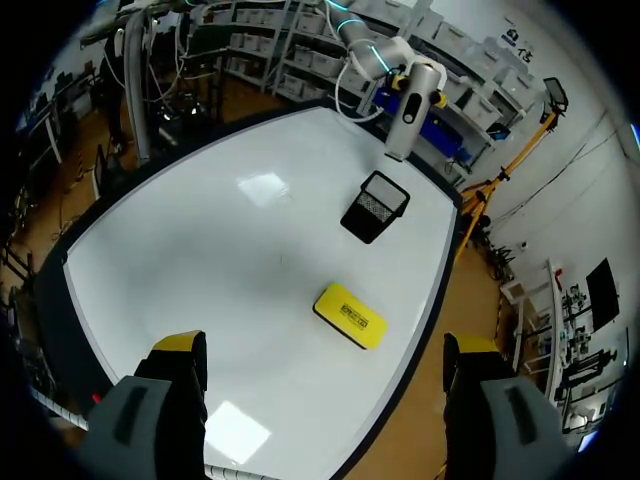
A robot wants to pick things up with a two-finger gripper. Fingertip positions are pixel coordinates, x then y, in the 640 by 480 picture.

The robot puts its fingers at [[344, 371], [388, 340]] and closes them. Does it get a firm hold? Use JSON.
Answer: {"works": false, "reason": "slips"}

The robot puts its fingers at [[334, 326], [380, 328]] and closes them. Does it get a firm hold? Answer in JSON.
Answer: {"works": false, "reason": "finger_hits_object"}

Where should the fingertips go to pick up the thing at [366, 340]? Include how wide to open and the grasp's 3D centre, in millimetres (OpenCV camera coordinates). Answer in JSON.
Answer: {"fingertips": [[334, 343], [362, 300]], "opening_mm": 83, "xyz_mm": [36, 113, 296]}

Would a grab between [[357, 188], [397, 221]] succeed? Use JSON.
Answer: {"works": true}

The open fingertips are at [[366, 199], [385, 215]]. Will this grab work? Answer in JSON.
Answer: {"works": false, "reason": "too_narrow"}

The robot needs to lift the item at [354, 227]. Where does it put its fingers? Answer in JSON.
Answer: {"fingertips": [[357, 187], [398, 218]]}

